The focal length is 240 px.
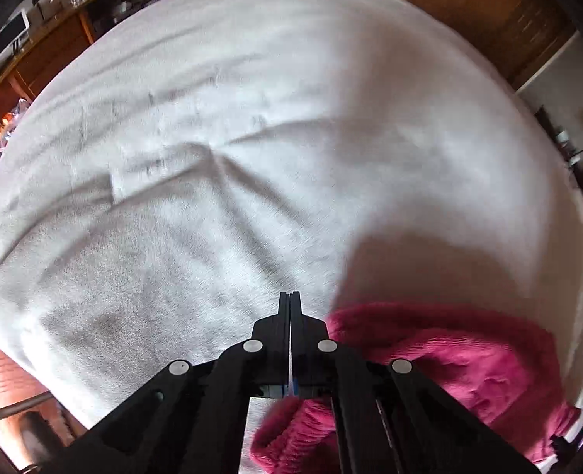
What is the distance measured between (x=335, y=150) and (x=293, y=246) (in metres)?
0.091

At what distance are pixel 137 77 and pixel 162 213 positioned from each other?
18.7 centimetres

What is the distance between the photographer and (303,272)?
17.6 centimetres

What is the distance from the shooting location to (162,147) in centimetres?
17.7

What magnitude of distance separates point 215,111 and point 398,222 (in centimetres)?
18.7

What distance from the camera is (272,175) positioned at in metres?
0.186

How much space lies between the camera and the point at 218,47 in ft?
0.645

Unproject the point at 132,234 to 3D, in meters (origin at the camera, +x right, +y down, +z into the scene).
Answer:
(-0.128, -0.002, 0.163)

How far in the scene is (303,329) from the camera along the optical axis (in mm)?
90

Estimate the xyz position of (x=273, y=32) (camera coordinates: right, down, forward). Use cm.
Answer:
(-2.1, -23.8, 20.3)

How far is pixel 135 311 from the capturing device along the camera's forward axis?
0.149 metres

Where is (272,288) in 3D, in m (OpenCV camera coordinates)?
(-0.014, 0.037, 0.170)

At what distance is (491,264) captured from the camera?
19.3 centimetres

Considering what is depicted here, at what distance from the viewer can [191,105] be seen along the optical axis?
183 millimetres

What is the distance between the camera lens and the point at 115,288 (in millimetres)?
148

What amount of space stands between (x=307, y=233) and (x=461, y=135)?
216 millimetres

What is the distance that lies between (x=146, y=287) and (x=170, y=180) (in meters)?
0.088

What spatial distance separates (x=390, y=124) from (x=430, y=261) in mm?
136
